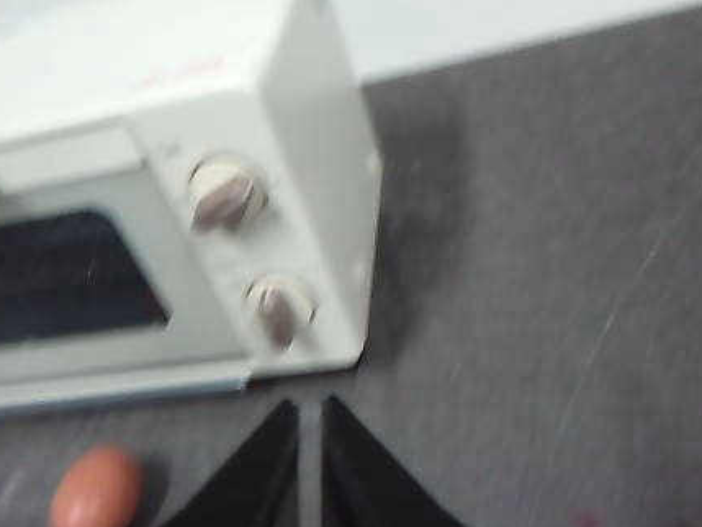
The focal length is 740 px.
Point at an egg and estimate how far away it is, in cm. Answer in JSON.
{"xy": [99, 499], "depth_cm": 37.8}
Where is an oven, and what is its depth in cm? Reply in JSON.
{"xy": [99, 197], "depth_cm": 35.9}
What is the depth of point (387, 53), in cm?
74.6
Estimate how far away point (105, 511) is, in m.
0.38
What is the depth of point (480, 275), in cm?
47.3
